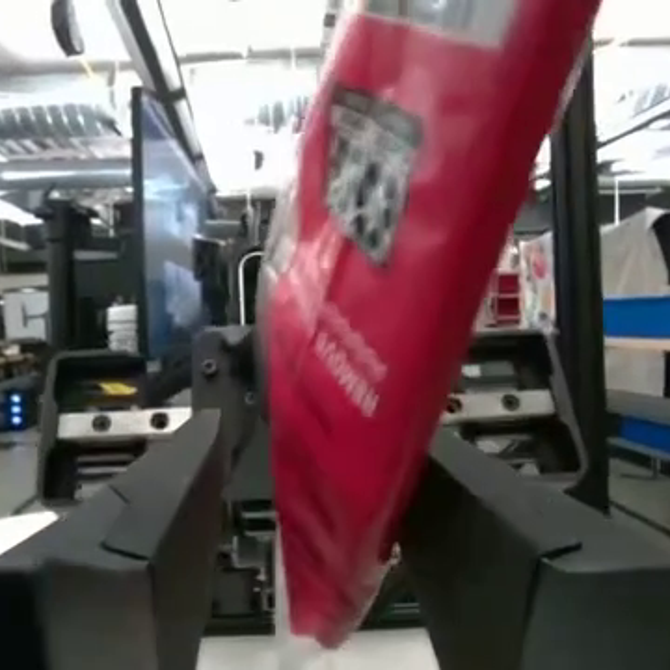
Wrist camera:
Input: Move the jaws to point at the red bag at (350, 410): how far each way?
Output: right by 0.3 cm, up by 1.9 cm
